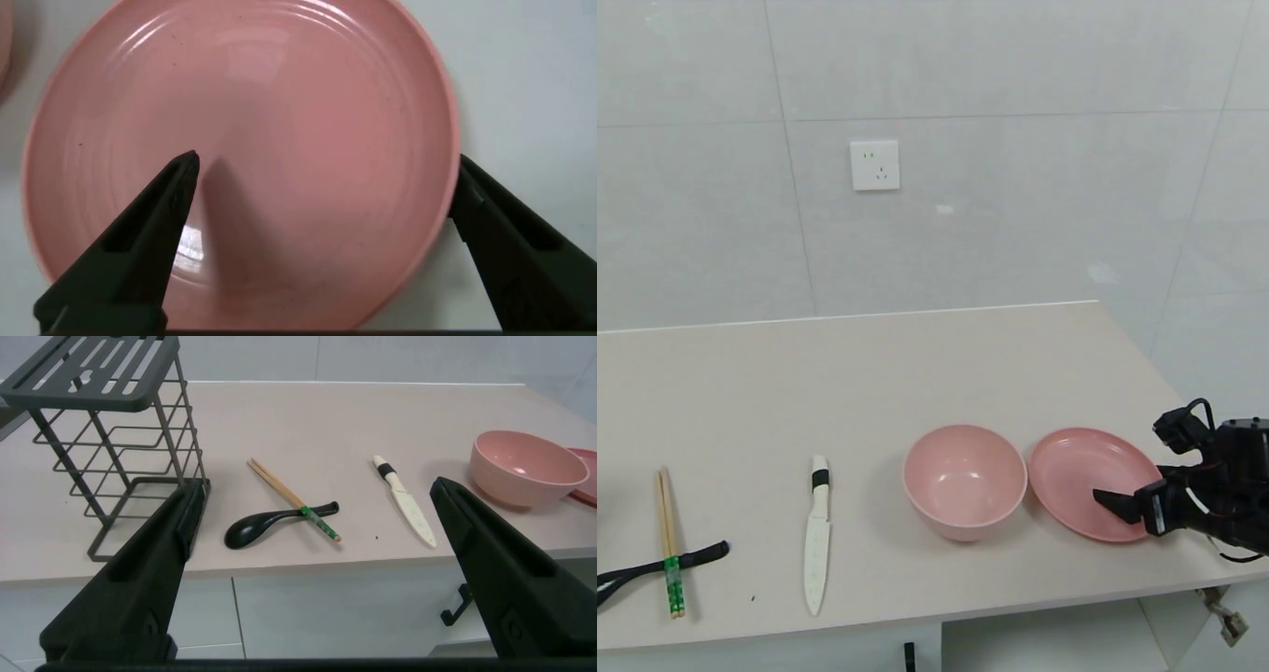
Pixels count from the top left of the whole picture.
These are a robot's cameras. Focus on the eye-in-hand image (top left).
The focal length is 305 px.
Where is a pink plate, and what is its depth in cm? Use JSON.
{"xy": [279, 102], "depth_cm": 13.4}
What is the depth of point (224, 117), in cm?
13.8
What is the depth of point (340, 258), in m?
0.12
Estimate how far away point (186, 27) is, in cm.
14.6
